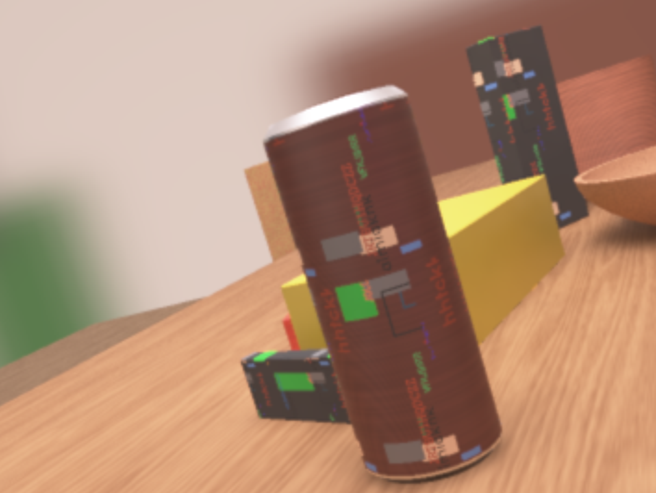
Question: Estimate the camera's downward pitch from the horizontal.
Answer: roughly 6°

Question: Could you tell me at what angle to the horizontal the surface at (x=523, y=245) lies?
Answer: roughly 90°

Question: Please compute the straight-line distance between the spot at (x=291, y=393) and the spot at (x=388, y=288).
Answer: roughly 13.4cm

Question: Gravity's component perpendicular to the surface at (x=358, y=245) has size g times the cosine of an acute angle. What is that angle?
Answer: roughly 90°

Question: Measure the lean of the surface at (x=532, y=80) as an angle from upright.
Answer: roughly 0°

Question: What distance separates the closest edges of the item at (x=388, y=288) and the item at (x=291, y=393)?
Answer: roughly 3.2cm

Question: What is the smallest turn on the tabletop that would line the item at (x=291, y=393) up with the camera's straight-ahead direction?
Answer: roughly 44°

